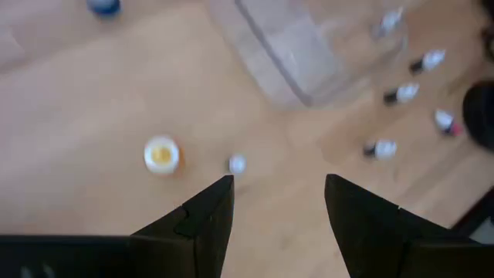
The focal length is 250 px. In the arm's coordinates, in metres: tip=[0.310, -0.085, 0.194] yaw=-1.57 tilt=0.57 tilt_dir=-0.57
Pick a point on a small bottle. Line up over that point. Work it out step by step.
Small bottle: at (433, 58)
Going straight down, the gripper lands at: (204, 177)
Error right in the picture ≈ 0.331 m
Error up in the picture ≈ 0.174 m
Picture right, in the arm's axes = (cos(yaw), sin(yaw)) = (cos(-1.57), sin(-1.57)) = (0.001, -1.000)
Picture up, in the arm's axes = (-sin(yaw), cos(yaw)) = (1.000, 0.001)
Move = error right × picture right + error up × picture up = 0.331 × (0.001, -1.000) + 0.174 × (1.000, 0.001) = (0.174, -0.331) m
Goal = tip + move = (0.310, -0.085) + (0.174, -0.331) = (0.484, -0.416) m
Length of the move = √(0.174² + (-0.331)²) = 0.374 m
Lined up already (within 0.02 m)? 0.374 ≥ 0.02, so no
